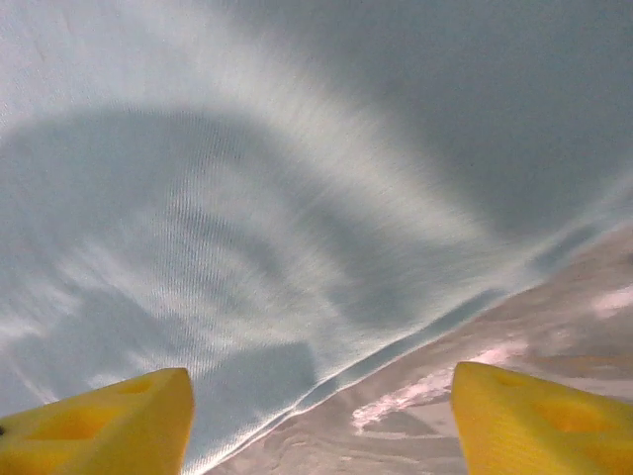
In terms of depth, which comes first from the camera: point x=206, y=127 or point x=362, y=81?
Point x=362, y=81
In terms of distance from the camera, does point x=137, y=177 exceed point x=617, y=200? Write 1 for yes and 0 for no.
1
camera to point x=137, y=135 distance pls
[centimetres]
About 16.7 centimetres
distance from camera to point x=187, y=138? [centimetres]
About 15.9 centimetres
Tell me the distance between the camera and point x=196, y=222. [centimetres]
About 17.0 centimetres
How far apart, point to point, are point x=137, y=135 and point x=206, y=127? [centimetres]
About 3.6 centimetres
Straight-line distance, point x=362, y=81 to point x=187, y=138? [centimetres]
About 7.6 centimetres
Can you measure point x=617, y=200 to point x=196, y=222? [centimetres]
About 15.4 centimetres
